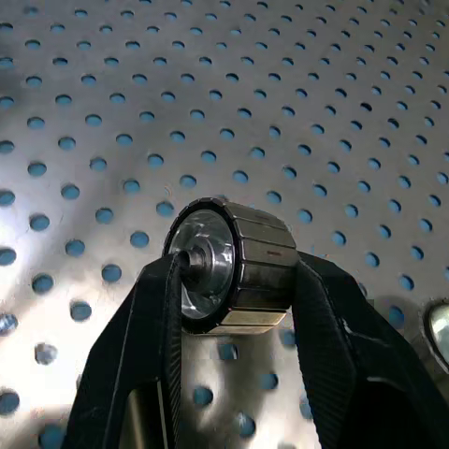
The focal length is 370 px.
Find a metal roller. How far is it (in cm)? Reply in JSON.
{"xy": [238, 248], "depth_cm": 9.0}
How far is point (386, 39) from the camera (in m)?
0.230
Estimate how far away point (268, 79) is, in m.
0.191
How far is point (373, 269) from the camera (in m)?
0.151
